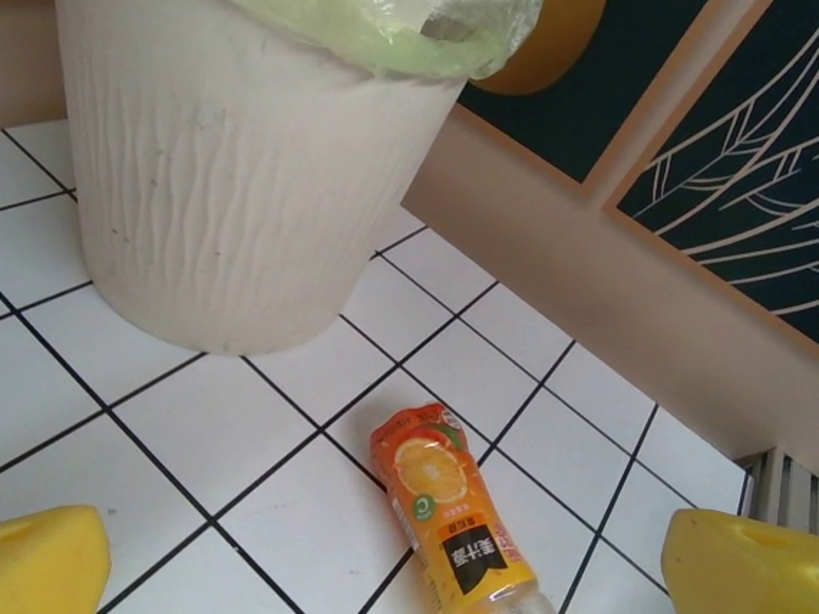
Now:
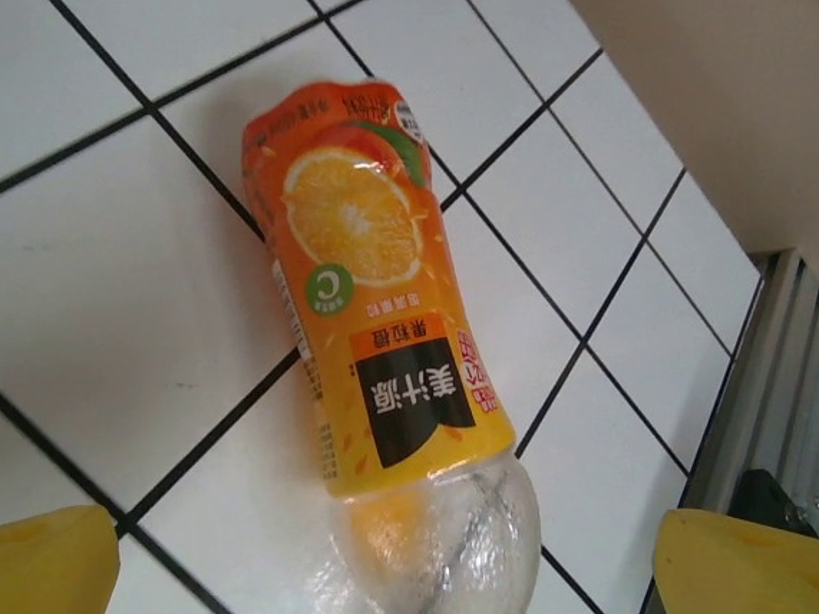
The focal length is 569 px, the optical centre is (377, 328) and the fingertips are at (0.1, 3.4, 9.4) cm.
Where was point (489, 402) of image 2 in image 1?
[515, 556]
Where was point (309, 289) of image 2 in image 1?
[413, 509]
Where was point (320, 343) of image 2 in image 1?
[423, 536]
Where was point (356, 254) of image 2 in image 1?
[434, 488]
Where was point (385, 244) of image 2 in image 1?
[447, 481]
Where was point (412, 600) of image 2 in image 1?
out of view
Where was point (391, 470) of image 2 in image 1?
[468, 595]
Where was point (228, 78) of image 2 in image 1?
[355, 407]
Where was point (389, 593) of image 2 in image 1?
out of view
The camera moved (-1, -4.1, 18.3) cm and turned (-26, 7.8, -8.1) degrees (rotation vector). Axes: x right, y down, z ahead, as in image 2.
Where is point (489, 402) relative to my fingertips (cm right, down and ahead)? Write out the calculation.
In image 1: (515, 556)
Lens distortion: small
With the camera's turn undone = (515, 556) rotated by (26, -7.8, 8.1) degrees = (414, 295)
Shift in y = 295 − 402 = -107 px
Pixels from centre = 295 − 328 = -33 px
Depth = (focal length × move down − pixels from centre × move ahead) ÷ shift = (569 × (-4.1) − (-33) × 18.3) ÷ (-107) = (-2332.9 − (-603.9)) ÷ (-107) = -1729 ÷ (-107) = 16.2 cm
Right of the camera = (x − centre x) × depth ÷ focal length = (489 − 377) × 16.2 ÷ 569 = 3.2 cm
Down from the camera = (y − centre y) × depth ÷ focal length = (402 − 328) × 16.2 ÷ 569 = 2.1 cm
Offset = (right, down, depth) − fingertips = (3.2, 2.1, 16.2) − (0.1, 3.4, 9.4) = (3.1, -1.3, 6.8) cm
Between the fingers? no
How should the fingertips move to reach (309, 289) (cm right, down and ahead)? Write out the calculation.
In image 1: (413, 509)
Lens distortion: small
With the camera's turn undone = (413, 509) rotated by (26, -7.8, 8.1) degrees = (328, 243)
Shift in y = 243 − 289 = -46 px
Pixels from centre = 243 − 328 = -85 px
Depth = (focal length × move down − pixels from centre × move ahead) ÷ shift = (569 × (-4.1) − (-85) × 18.3) ÷ (-46) = (-2332.9 − (-1555.5)) ÷ (-46) = -777.4 ÷ (-46) = 16.9 cm
Right of the camera = (x − centre x) × depth ÷ focal length = (309 − 377) × 16.9 ÷ 569 = -2.0 cm
Down from the camera = (y − centre y) × depth ÷ focal length = (289 − 328) × 16.9 ÷ 569 = -1.2 cm
Offset = (right, down, depth) − fingertips = (-2.0, -1.2, 16.9) − (0.1, 3.4, 9.4) = (-2.1, -4.6, 7.5) cm
Between the fingers? no
